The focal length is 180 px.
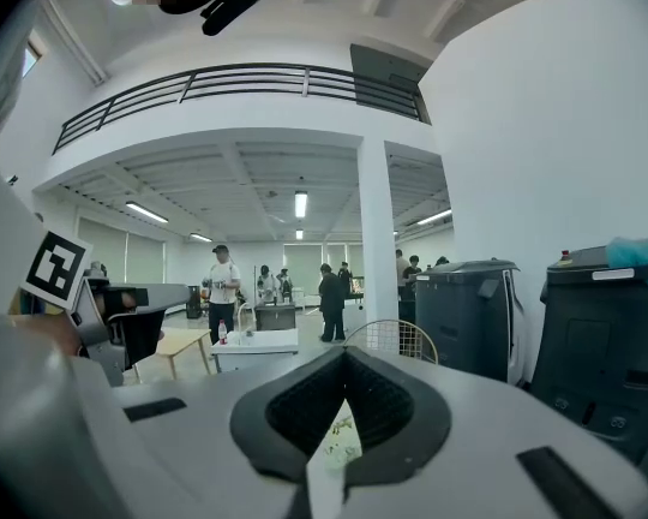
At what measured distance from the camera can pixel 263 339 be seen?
146.7 centimetres

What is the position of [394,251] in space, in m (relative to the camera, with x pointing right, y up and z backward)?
(0.589, 0.065, -1.450)

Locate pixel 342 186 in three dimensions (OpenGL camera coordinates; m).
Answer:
(0.309, 1.266, -3.008)

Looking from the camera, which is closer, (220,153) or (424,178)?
(220,153)

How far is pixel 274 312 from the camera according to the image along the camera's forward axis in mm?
3499

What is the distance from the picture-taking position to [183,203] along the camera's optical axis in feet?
10.673

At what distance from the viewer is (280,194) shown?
10.766 ft

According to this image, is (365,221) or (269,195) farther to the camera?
(269,195)

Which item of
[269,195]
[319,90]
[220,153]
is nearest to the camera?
[319,90]

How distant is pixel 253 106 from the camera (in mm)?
1394

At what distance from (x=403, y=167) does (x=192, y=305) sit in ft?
20.751

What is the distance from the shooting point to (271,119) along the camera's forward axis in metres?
1.413

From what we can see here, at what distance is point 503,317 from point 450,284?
1.263 feet

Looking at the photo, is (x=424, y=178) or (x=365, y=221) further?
(x=424, y=178)

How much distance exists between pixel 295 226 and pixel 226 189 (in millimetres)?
2006

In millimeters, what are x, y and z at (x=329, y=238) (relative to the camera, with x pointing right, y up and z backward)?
(143, 571, -4908)

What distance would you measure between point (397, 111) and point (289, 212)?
3.072 m

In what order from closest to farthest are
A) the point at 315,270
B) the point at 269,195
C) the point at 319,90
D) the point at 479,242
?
the point at 479,242
the point at 319,90
the point at 269,195
the point at 315,270

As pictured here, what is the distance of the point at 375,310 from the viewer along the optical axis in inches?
55.27

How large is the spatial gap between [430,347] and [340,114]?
2.141 metres

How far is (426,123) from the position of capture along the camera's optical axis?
1854 millimetres

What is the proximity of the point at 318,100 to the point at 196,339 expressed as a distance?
2.711 metres

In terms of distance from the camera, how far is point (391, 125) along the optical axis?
1.607 metres
